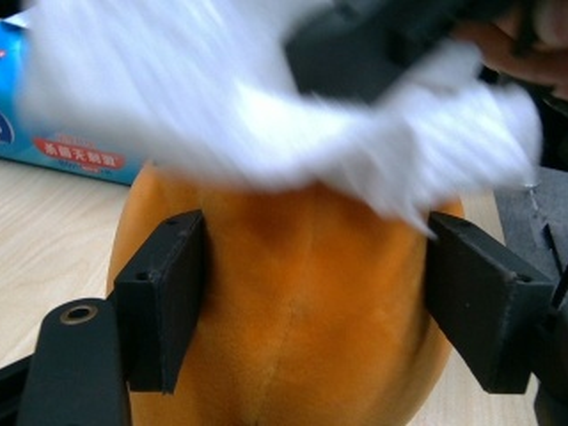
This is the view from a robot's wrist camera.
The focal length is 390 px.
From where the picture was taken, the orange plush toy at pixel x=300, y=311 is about 7.8 centimeters away.
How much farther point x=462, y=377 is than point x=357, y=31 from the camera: 10.2 centimeters.
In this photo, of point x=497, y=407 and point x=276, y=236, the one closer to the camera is point x=276, y=236.
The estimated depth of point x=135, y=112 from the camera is 6.9 centimeters.
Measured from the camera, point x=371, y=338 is 7.9 centimeters away.
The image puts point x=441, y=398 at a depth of 16.8 centimeters.
